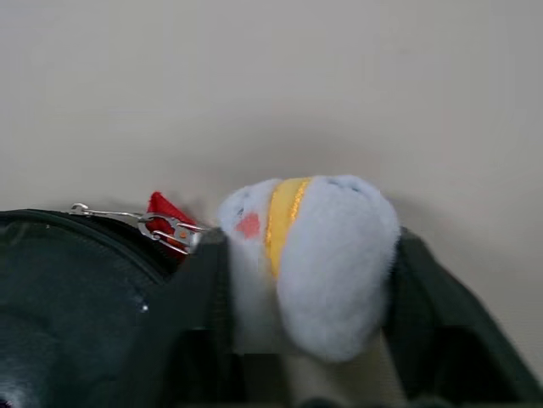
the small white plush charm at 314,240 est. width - 0.04 m
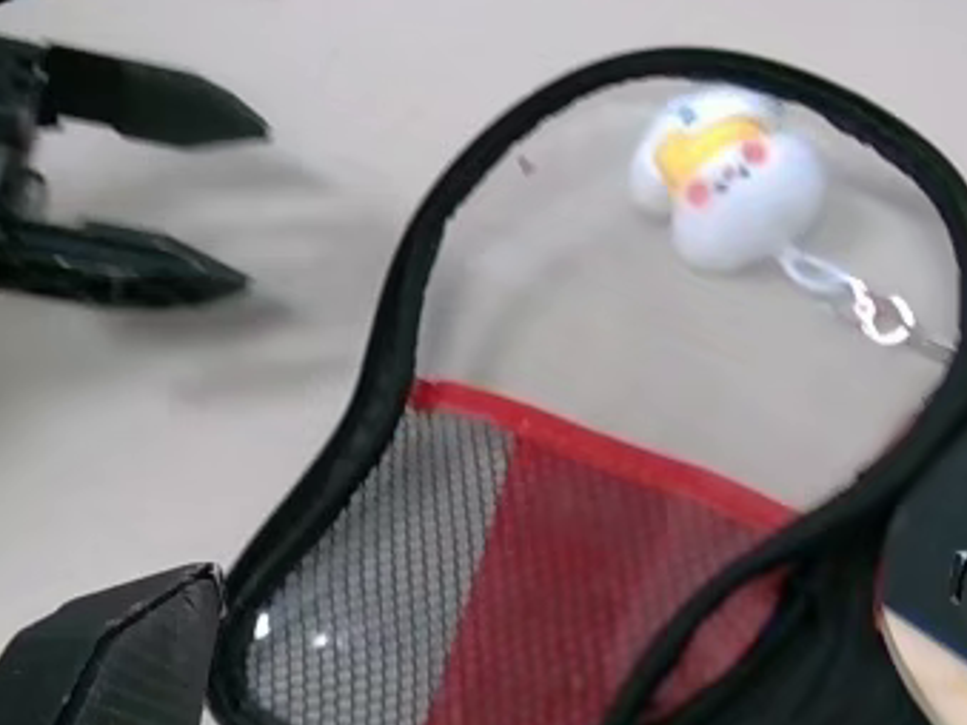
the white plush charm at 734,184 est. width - 0.06 m
